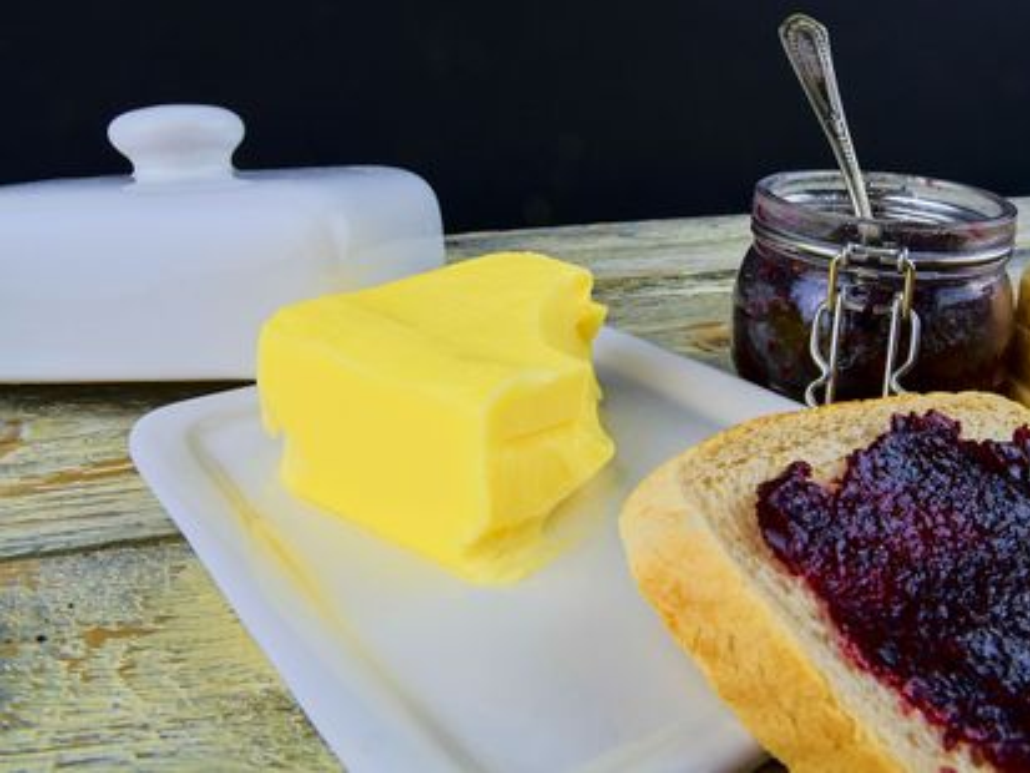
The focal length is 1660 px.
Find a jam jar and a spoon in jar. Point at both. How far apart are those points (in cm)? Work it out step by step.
Jam jar: at (874, 288), depth ≈ 47.5 cm
Spoon in jar: at (824, 98), depth ≈ 51.2 cm
Difference across the image ≈ 6.1 cm
Depth difference = 51.2 − 47.5 = 3.7 cm
Distance = √(difference across the image² + depth difference²) = √(6.1² + 3.7²) = 7.1 cm
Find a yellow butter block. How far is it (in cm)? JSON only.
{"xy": [442, 407], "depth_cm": 41.6}
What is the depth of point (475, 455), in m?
0.414
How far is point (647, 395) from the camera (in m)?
0.514
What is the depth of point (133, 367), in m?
0.495
